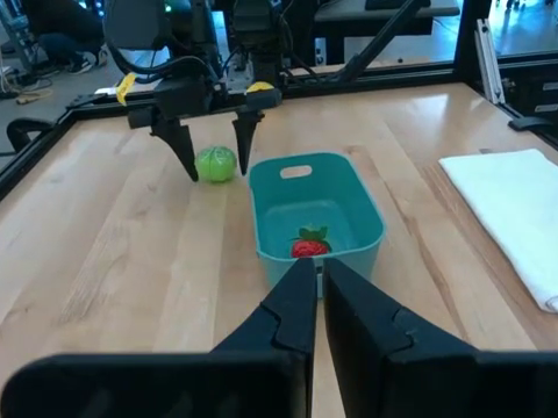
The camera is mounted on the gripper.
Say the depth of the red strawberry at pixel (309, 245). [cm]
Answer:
Maybe 31.5cm.
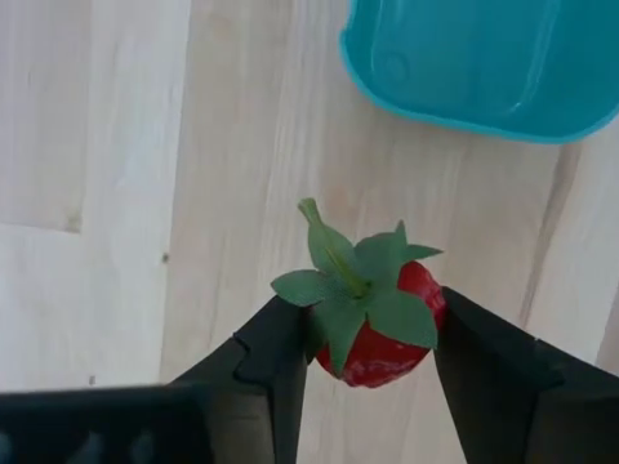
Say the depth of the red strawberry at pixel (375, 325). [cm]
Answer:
Maybe 7.9cm.
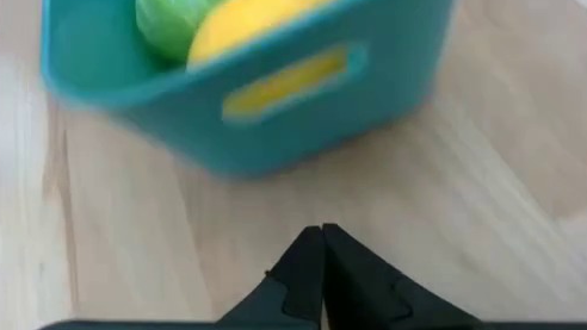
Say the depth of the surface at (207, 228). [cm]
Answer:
Maybe 12.6cm.
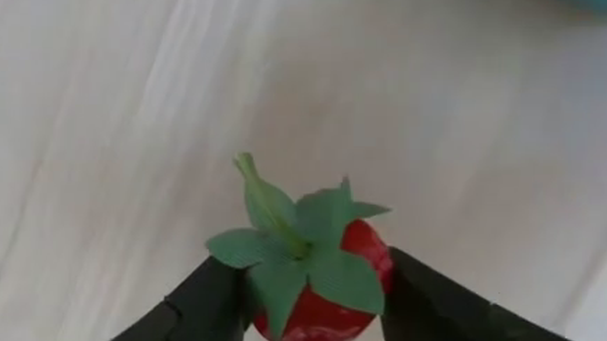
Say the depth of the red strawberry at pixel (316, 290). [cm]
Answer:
Maybe 8.0cm.
